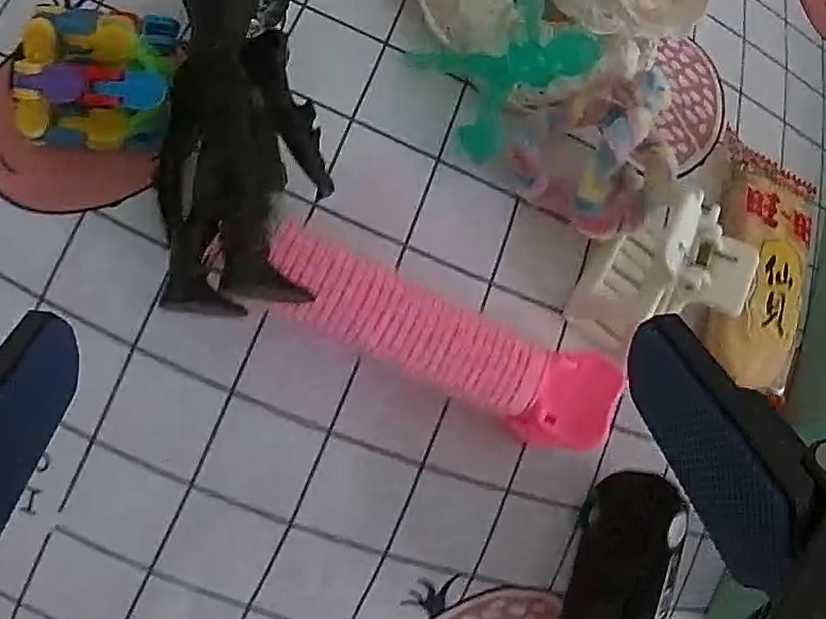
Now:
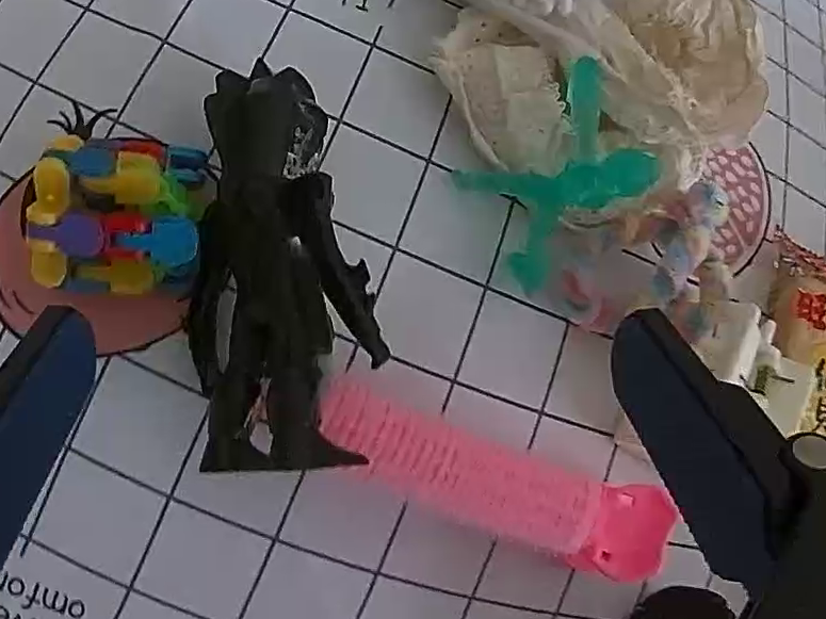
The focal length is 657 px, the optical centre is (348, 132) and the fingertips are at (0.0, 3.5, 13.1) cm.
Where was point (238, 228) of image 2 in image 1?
[204, 85]
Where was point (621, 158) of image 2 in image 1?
[566, 40]
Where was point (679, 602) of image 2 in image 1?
[632, 489]
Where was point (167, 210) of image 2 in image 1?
[140, 66]
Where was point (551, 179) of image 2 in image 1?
[499, 58]
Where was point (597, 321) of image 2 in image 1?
[543, 196]
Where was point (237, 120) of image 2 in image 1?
out of view
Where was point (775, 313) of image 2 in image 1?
[724, 205]
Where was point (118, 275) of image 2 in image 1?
[95, 125]
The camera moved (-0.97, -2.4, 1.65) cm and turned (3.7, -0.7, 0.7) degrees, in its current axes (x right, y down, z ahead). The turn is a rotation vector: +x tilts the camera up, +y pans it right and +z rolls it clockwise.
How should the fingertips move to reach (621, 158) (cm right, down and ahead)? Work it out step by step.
Match in image 1: (566, 40)
Lens distortion: too large to triangulate
Depth by eye ≈ 17.3 cm
Right of the camera ≈ 7.7 cm
Down from the camera ≈ 0.7 cm
Offset = (right, down, depth) - fingertips = (7.7, 0.7, 17.3) - (0.0, 3.5, 13.1) = (7.7, -2.8, 4.2) cm
Between the fingers? no
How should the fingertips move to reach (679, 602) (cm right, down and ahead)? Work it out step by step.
Match in image 1: (632, 489)
Lens distortion: too large to triangulate
Depth by eye ≈ 14.4 cm
Right of the camera ≈ 10.2 cm
Down from the camera ≈ 14.5 cm
Offset = (right, down, depth) - fingertips = (10.2, 14.5, 14.4) - (0.0, 3.5, 13.1) = (10.2, 11.0, 1.3) cm
Between the fingers? no
